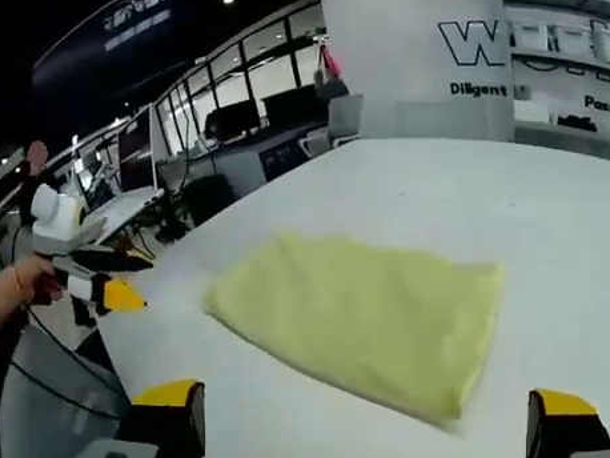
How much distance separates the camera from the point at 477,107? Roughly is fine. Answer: 96 cm
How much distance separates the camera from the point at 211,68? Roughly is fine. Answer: 437 cm
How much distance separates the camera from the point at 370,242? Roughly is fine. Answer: 42 cm
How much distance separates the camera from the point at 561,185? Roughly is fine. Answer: 43 cm
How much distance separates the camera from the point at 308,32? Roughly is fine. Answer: 314 cm
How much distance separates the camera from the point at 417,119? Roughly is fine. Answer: 115 cm
